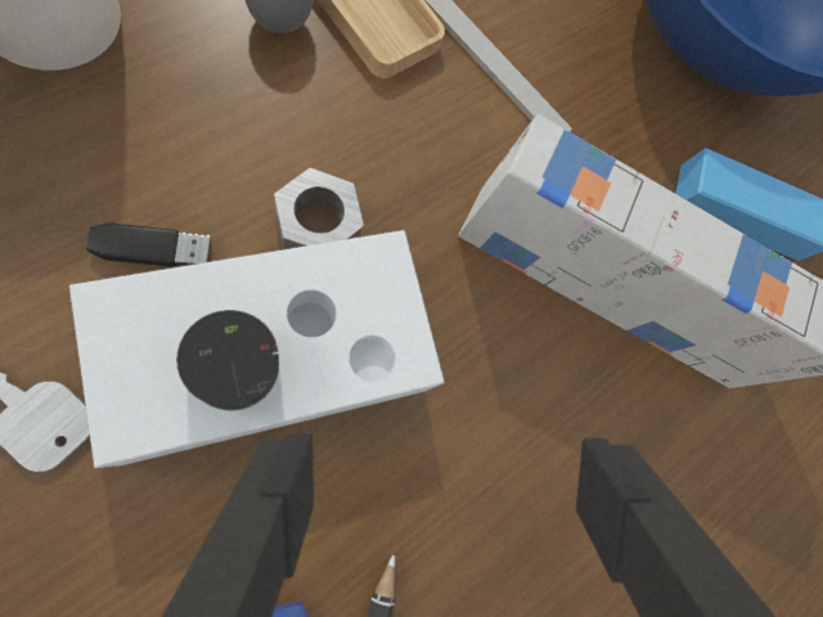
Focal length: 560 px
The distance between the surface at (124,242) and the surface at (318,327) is 3 inches.
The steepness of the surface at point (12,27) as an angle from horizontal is 86 degrees.
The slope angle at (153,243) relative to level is 0 degrees.
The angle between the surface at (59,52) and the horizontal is 84 degrees.
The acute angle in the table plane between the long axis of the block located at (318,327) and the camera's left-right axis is 14 degrees.
